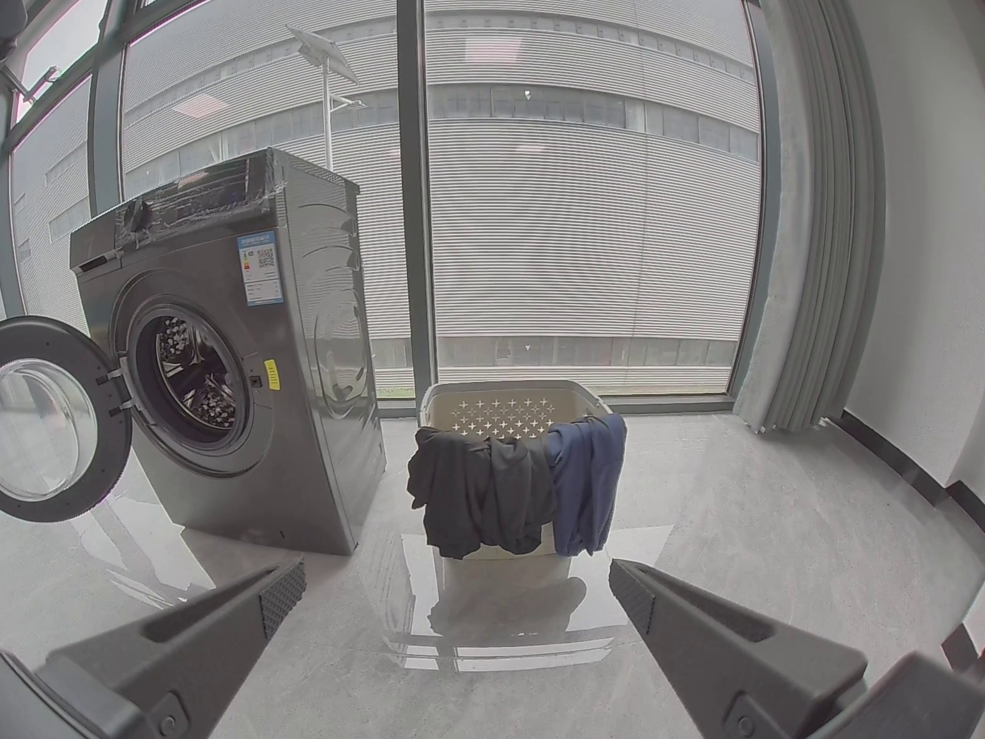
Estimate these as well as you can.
For the black garment @ (x=488, y=493), the width is 10.6 inches.
The distance separating the basket @ (x=526, y=407) and the blue garment @ (x=586, y=448) is roughly 10.8 inches.
Comparing how far the blue garment @ (x=586, y=448) and the basket @ (x=526, y=407) are from the camera, the farther is the basket.
Along the camera's viewing axis, the black garment @ (x=488, y=493) is 22.1 inches out.
